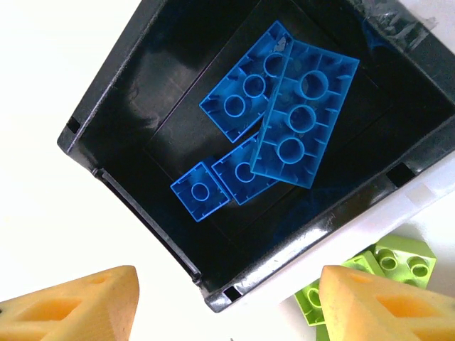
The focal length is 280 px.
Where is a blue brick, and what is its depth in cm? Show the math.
Position in the image: (245, 185)
Endpoints: (234, 150), (262, 192)
Apparent size = √((262 − 234)² + (192 − 150)²) = 50 px
True size ≈ 3.1 cm
Depth = focal length × true size / apparent size = 280 × 3.1 / 50 = 17.4 cm
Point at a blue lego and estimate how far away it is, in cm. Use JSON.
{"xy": [236, 104], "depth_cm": 16.6}
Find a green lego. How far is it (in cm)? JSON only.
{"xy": [407, 259], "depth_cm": 15.8}
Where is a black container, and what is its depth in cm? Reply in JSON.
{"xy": [138, 131], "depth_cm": 18.6}
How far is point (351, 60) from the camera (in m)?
0.124
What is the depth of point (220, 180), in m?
0.179
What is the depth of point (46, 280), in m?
0.307
